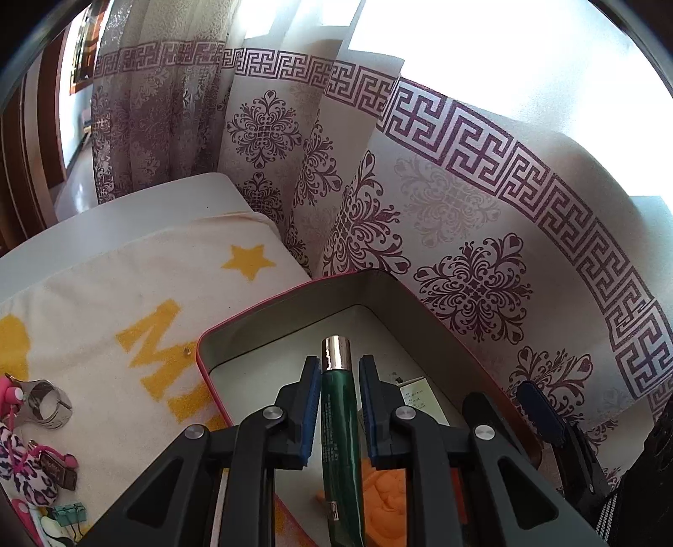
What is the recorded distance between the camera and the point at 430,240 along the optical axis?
202 millimetres

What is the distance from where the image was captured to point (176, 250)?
0.248 m

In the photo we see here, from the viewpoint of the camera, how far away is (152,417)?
142mm

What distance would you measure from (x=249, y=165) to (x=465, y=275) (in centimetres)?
38.3

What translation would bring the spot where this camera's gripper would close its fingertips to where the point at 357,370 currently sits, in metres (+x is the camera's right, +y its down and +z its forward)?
(0.015, 0.030, 0.088)

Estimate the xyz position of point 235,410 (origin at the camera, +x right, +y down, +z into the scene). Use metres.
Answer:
(-0.079, 0.085, 0.168)

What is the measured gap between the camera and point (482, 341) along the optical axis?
0.257 meters

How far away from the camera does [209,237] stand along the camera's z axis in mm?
274

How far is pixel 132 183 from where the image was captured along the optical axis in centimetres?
31.3

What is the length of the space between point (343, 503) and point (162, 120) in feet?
1.624

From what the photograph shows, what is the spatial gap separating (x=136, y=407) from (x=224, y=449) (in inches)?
5.93

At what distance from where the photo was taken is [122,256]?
0.717ft

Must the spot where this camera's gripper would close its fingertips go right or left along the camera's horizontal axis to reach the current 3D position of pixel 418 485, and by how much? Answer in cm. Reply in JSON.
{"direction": "right", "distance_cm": 1.9}

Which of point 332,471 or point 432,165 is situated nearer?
point 332,471

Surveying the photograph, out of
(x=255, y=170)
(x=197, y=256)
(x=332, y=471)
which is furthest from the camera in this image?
(x=255, y=170)

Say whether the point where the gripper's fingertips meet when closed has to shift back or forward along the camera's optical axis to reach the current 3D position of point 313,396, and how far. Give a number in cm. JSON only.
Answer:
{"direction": "back", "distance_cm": 4.2}

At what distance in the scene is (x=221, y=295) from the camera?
0.759ft

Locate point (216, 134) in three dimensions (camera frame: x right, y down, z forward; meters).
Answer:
(-0.240, -0.314, 0.387)

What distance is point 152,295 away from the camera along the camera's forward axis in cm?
20.5

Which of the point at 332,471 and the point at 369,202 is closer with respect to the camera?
the point at 332,471

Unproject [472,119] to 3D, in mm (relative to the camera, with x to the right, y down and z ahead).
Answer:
(84, -113, 121)

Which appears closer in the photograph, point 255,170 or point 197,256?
point 197,256

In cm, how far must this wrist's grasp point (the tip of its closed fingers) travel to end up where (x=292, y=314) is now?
8.5

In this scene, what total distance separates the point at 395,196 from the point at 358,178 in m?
0.037

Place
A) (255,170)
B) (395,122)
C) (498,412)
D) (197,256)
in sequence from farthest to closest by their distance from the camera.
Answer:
(255,170), (197,256), (395,122), (498,412)

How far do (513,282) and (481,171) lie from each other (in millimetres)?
118

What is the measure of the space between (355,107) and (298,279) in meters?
0.195
